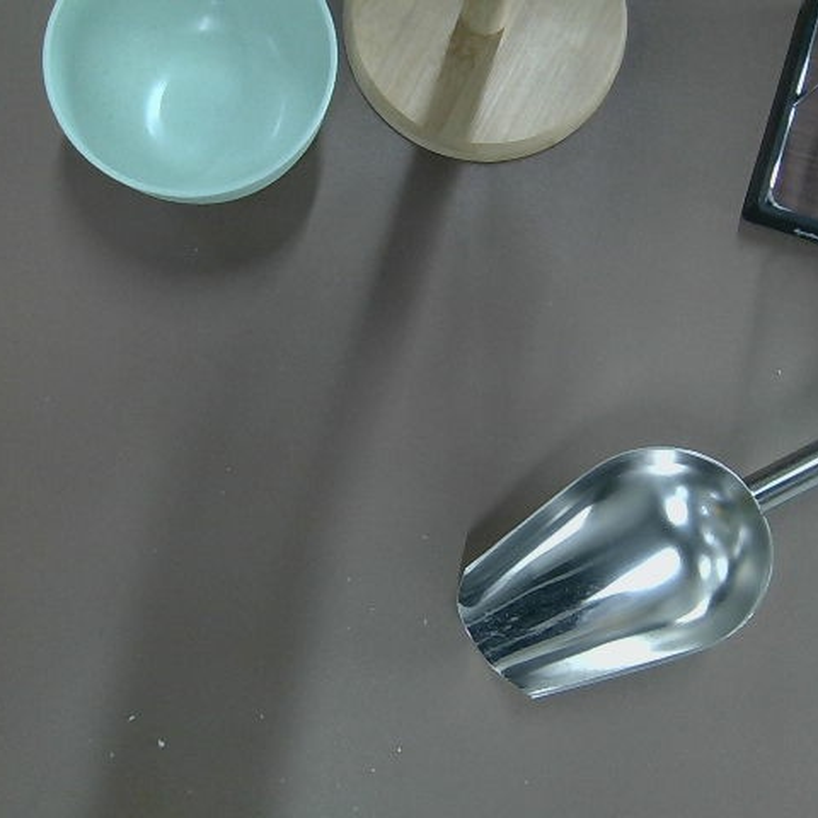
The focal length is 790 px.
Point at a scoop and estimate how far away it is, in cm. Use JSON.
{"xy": [639, 566], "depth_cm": 37.7}
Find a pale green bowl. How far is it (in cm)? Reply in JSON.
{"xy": [193, 101], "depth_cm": 40.8}
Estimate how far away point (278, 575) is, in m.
0.397
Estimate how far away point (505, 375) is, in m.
0.408
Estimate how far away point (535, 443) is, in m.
0.405
